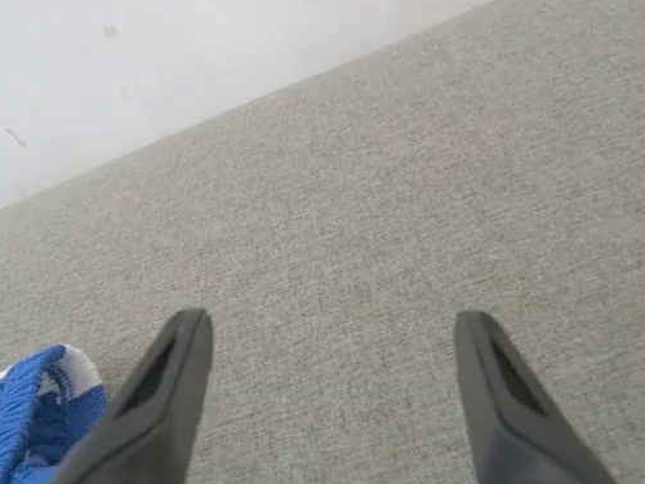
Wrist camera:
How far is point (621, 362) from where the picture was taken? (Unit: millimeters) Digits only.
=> 189
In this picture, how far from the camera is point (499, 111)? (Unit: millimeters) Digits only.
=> 300
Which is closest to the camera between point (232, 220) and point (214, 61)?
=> point (232, 220)
